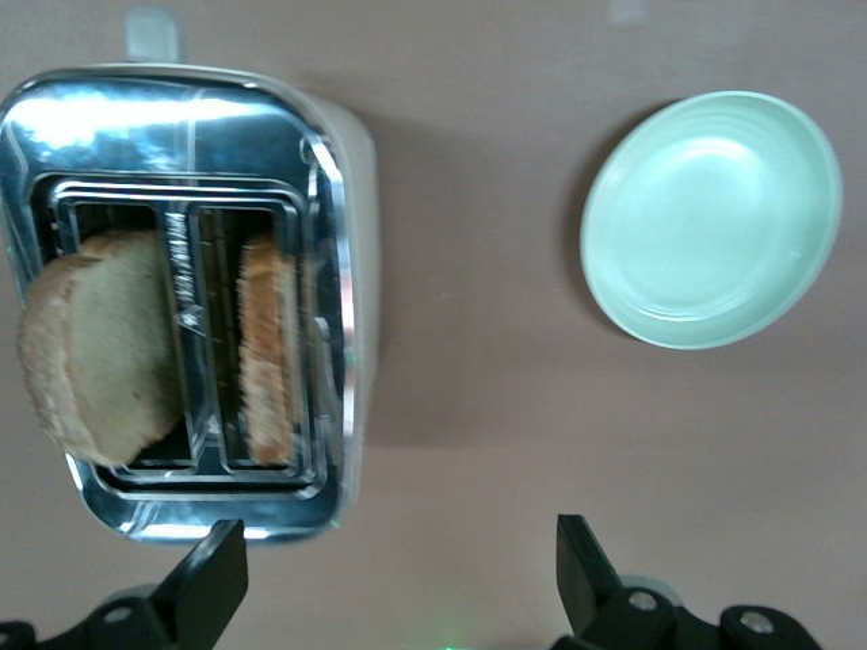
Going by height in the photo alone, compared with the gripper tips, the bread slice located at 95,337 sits higher.
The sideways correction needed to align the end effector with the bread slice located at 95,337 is 5.3 inches left.
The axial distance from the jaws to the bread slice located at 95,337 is 2.4 inches.
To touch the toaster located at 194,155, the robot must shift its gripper 3.6 inches left, 5.1 inches up and 2.6 inches forward.
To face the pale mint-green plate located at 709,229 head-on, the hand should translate 9.0 inches right and 4.8 inches up.
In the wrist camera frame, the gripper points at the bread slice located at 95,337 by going up.
